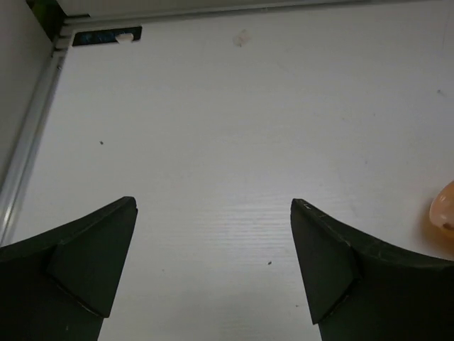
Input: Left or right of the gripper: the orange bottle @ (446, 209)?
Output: Right.
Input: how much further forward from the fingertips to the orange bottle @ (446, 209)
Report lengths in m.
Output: Approx. 0.057 m.
